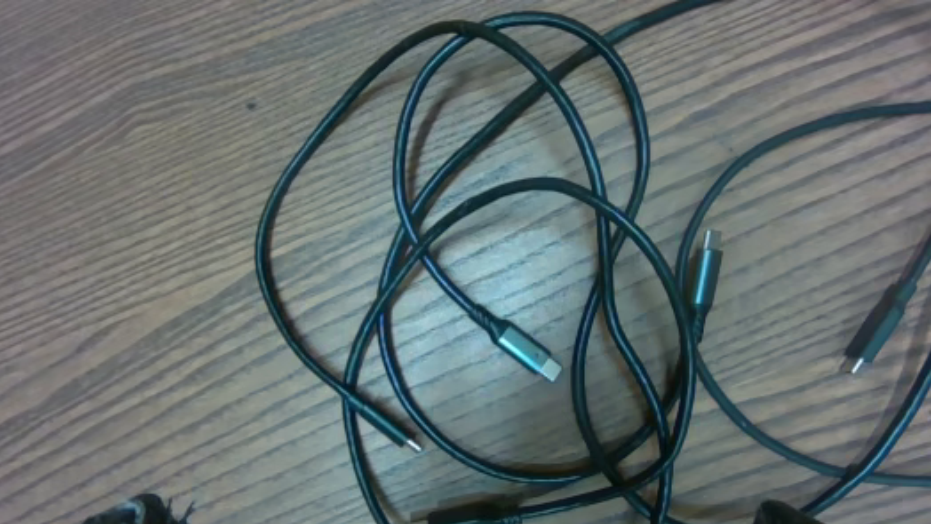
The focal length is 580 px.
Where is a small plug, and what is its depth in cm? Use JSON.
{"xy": [880, 322], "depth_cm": 21.6}
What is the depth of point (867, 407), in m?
0.22
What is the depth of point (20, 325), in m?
0.26
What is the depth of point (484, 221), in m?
0.24
